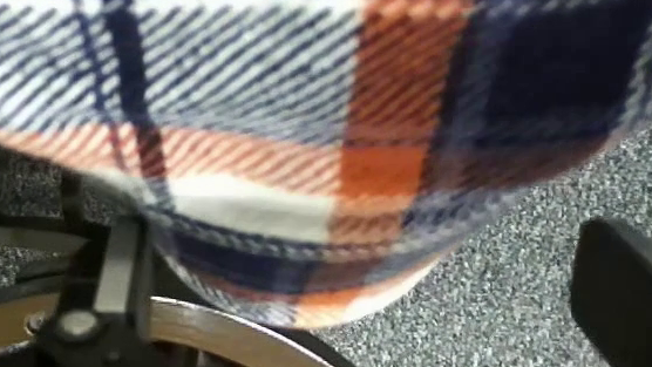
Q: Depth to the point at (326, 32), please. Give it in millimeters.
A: 93 mm.
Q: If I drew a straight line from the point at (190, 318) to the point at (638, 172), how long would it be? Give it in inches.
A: 28.5 in.
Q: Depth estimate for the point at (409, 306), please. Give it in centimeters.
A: 93.2 cm.
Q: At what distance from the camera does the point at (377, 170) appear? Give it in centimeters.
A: 11.3 cm.
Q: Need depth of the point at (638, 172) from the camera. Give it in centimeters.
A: 90.6 cm.
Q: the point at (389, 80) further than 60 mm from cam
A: Yep.
